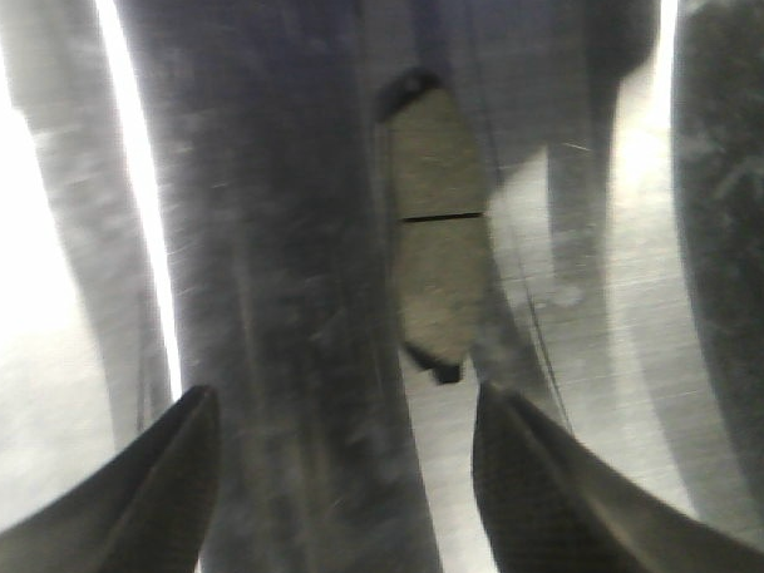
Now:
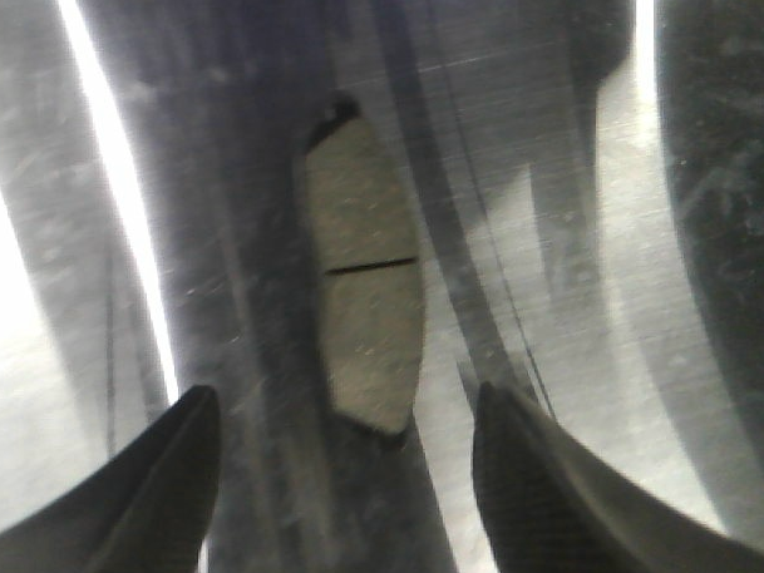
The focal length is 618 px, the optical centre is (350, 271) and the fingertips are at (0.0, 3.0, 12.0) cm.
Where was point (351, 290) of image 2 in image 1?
[425, 237]
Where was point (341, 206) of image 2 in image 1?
[421, 162]
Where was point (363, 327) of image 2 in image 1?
[432, 270]
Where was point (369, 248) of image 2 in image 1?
[443, 201]
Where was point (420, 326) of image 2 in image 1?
[484, 273]
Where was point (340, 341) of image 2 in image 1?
[411, 281]
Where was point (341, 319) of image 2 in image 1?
[414, 261]
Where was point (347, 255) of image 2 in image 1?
[424, 206]
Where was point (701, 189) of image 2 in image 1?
[737, 174]
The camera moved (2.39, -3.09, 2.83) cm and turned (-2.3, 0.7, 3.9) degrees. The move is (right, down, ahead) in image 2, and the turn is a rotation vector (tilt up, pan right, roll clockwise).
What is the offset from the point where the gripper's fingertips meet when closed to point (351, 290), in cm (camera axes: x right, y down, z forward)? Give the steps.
Same point in image 1: (425, 237)
Lens distortion: small
Corrected for the turn = (425, 237) rotated by (2.3, -0.7, -3.9) degrees = (414, 207)
Disparity in y = 207 - 290 = -83 px
Pixels from centre = 207 - 271 = -64 px
Depth = (focal length * move down - pixels from centre * move ahead) / disparity = (618 * (-3.09) - (-64) * 2.83) / (-83) = (-1909.62 - (-181.12)) / (-83) = -1728.5 / (-83) = 20.8 cm
Right of the camera = (x - centre x) * depth / focal length = (351 - 350) * 20.8 / 618 = 0.0 cm
Down from the camera = (y - centre y) * depth / focal length = (290 - 271) * 20.8 / 618 = 0.6 cm
From the fingertips = (right, down, depth) - fingertips = (0.0, 0.6, 20.8) - (0.0, 3.0, 12.0) = (0.0, -2.4, 8.8) cm
Would closing now pinch that exact spot? no
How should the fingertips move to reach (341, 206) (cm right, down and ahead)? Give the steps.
Same point in image 1: (421, 162)
Lens distortion: small
Corrected for the turn = (421, 162) rotated by (2.3, -0.7, -3.9) degrees = (405, 132)
Disparity in y = 132 - 206 = -74 px
Pixels from centre = 132 - 271 = -139 px
Depth = (focal length * move down - pixels from centre * move ahead) / disparity = (618 * (-3.09) - (-139) * 2.83) / (-74) = (-1909.62 - (-393.37)) / (-74) = -1516.25 / (-74) = 20.5 cm
Right of the camera = (x - centre x) * depth / focal length = (341 - 350) * 20.5 / 618 = -0.3 cm
Down from the camera = (y - centre y) * depth / focal length = (206 - 271) * 20.5 / 618 = -2.2 cm
From the fingertips = (right, down, depth) - fingertips = (-0.3, -2.2, 20.5) - (0.0, 3.0, 12.0) = (-0.3, -5.2, 8.5) cm
Would closing now pinch that exact spot? no
